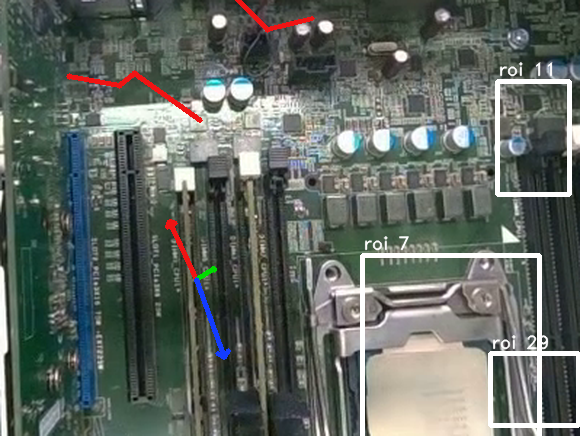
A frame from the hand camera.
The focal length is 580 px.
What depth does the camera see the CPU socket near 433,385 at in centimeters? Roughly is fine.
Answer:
About 20 centimetres
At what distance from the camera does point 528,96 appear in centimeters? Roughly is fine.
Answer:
About 22 centimetres
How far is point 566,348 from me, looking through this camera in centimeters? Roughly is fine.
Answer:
About 22 centimetres
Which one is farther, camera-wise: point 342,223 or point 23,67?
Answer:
Point 342,223
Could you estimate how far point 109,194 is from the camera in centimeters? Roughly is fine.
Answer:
About 19 centimetres
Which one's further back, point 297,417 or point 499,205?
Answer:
Point 499,205
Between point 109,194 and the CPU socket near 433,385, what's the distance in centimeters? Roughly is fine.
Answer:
About 13 centimetres
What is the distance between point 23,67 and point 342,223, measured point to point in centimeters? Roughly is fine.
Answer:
About 12 centimetres
